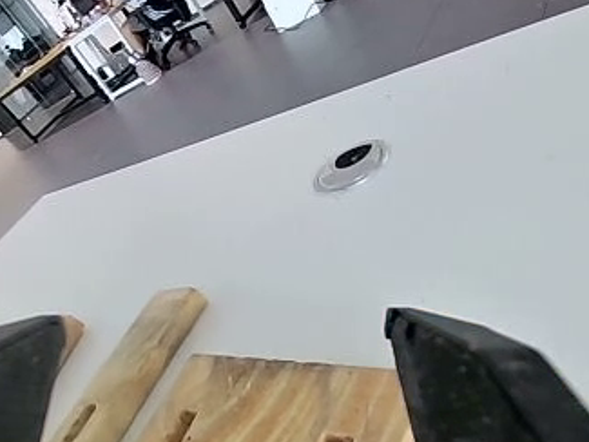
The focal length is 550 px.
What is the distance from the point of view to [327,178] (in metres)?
0.413

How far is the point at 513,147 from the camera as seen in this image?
0.322m

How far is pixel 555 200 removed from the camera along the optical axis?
276mm

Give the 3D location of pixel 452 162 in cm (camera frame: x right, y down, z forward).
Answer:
(9.3, -3.4, 34.4)

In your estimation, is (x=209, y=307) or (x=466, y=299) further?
(x=209, y=307)

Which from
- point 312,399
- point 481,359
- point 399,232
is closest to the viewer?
point 481,359

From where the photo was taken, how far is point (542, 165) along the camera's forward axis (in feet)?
0.977

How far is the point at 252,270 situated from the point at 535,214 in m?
0.179

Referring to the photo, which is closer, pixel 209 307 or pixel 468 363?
pixel 468 363

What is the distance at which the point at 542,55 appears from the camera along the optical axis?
37.2cm

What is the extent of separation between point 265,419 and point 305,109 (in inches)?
14.19

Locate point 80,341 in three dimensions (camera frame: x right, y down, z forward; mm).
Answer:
(-180, 101, 440)

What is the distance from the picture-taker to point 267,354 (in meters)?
0.303

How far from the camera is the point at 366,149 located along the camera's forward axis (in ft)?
1.355

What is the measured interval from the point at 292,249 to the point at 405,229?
0.082 meters

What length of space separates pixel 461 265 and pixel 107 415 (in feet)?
0.692

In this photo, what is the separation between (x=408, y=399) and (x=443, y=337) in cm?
1.9

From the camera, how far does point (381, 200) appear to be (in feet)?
1.169

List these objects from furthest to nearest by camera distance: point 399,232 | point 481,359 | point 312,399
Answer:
point 399,232, point 312,399, point 481,359

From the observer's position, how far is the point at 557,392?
0.216 feet

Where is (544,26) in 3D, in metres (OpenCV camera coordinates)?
(0.165, -0.128, 0.398)

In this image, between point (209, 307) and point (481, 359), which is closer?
point (481, 359)

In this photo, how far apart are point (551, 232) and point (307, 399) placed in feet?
0.446
